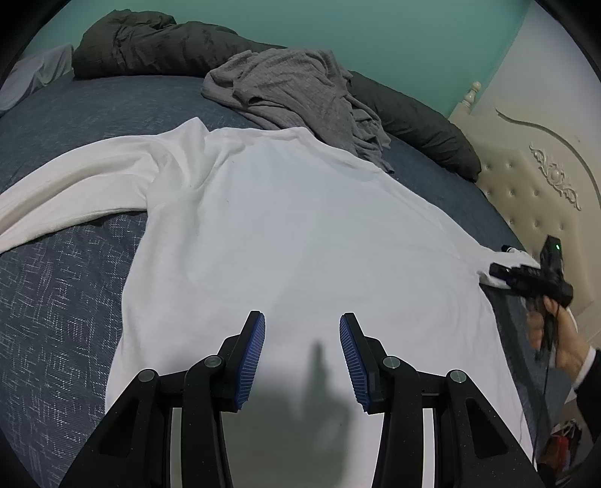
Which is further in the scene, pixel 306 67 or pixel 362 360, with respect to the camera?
pixel 306 67

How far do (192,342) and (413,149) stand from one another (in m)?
0.93

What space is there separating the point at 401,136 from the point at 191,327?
2.942ft

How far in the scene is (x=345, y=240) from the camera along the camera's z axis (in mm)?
247

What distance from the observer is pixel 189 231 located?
0.16 meters

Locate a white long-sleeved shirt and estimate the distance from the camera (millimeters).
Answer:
(301,226), 231 millimeters

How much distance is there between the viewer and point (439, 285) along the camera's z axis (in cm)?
27.7

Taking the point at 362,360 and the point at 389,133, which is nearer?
the point at 362,360

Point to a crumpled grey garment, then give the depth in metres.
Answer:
(301, 86), 0.381 metres

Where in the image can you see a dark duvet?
[151, 44]

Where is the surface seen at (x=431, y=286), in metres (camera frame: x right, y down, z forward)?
(0.169, 0.038, 0.267)

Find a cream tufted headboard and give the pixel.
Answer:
(537, 180)

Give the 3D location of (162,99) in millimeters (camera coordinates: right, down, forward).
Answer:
(-274, -309, 317)

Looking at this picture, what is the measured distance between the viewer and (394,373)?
69 mm

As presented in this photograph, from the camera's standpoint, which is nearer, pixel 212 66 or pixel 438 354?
pixel 438 354

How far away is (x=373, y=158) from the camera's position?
1.572 feet

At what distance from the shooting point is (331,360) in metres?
0.16

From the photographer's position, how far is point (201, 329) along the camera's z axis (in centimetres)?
13.2

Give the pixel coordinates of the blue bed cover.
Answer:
[49,301]

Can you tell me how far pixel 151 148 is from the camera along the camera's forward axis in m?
0.20

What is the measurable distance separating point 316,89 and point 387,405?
1.707ft

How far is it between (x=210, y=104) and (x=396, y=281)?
449 millimetres
